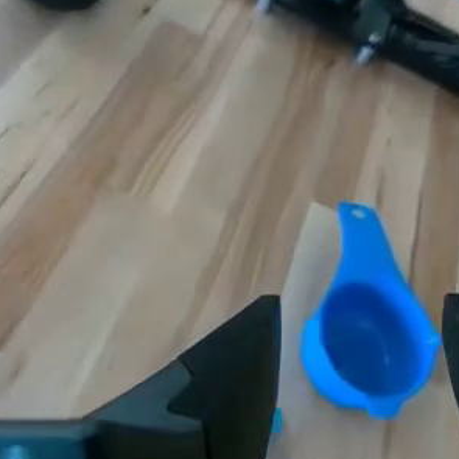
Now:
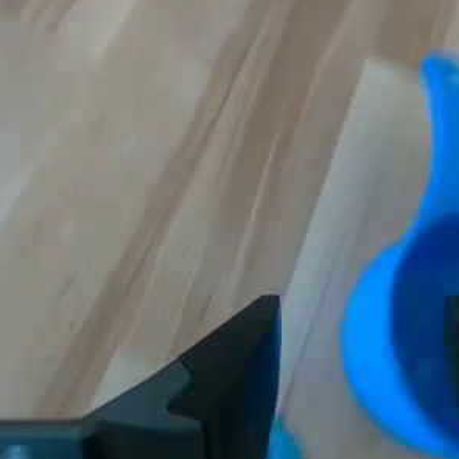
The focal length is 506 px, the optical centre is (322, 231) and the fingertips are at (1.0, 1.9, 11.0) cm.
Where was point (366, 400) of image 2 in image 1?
[315, 383]
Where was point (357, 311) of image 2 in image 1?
[307, 337]
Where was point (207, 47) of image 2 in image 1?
[223, 202]
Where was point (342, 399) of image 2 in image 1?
[301, 384]
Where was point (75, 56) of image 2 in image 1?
[158, 212]
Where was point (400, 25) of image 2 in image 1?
[329, 184]
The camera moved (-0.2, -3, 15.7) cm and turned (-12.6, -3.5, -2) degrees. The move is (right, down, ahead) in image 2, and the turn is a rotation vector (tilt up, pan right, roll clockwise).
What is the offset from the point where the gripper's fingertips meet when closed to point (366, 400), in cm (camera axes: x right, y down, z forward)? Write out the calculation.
In image 1: (315, 383)
Lens distortion: small
With the camera's turn undone = (315, 383) rotated by (12.6, 3.5, 2) degrees = (343, 268)
Shift in y = 268 - 400 = -132 px
Pixels from centre = 268 - 231 = 37 px
Depth = (focal length * move down - pixels from centre * move ahead) / shift = (506 * (-3) - 37 * 15.7) / (-132) = (-1518 - 580.9) / (-132) = -2098.9 / (-132) = 15.9 cm
Right of the camera = (x - centre x) * depth / focal length = (366 - 322) * 15.9 / 506 = 1.4 cm
Down from the camera = (y - centre y) * depth / focal length = (400 - 231) * 15.9 / 506 = 5.3 cm
From the fingertips = (right, down, depth) - fingertips = (1.4, 5.3, 15.9) - (1.0, 1.9, 11.0) = (0.4, 3.4, 4.9) cm
If I closed now, would that point be between the fingertips? no
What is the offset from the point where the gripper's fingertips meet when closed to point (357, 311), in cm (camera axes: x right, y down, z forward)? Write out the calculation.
In image 1: (307, 337)
Lens distortion: small
With the camera's turn undone = (307, 337) rotated by (12.6, 3.5, 2) degrees = (336, 224)
Shift in y = 224 - 311 = -87 px
Pixels from centre = 224 - 231 = -7 px
Depth = (focal length * move down - pixels from centre * move ahead) / shift = (506 * (-3) - (-7) * 15.7) / (-87) = (-1518 - (-109.9)) / (-87) = -1408.1 / (-87) = 16.2 cm
Right of the camera = (x - centre x) * depth / focal length = (357 - 322) * 16.2 / 506 = 1.1 cm
Down from the camera = (y - centre y) * depth / focal length = (311 - 231) * 16.2 / 506 = 2.6 cm
From the fingertips = (right, down, depth) - fingertips = (1.1, 2.6, 16.2) - (1.0, 1.9, 11.0) = (0.1, 0.7, 5.2) cm
If I closed now, would that point be between the fingertips? no
